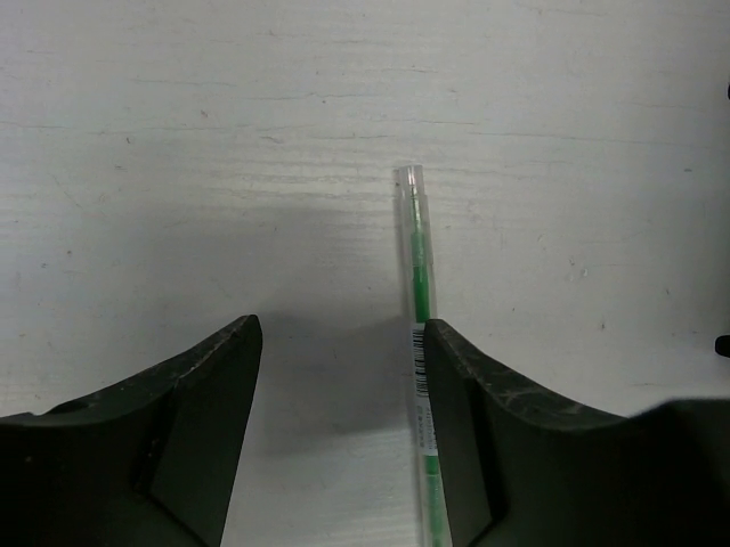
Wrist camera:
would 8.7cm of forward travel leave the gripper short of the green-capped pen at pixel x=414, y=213 no
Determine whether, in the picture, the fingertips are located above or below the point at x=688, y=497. above
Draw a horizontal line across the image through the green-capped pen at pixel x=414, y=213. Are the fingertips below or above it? below
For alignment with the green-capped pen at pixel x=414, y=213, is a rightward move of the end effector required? yes
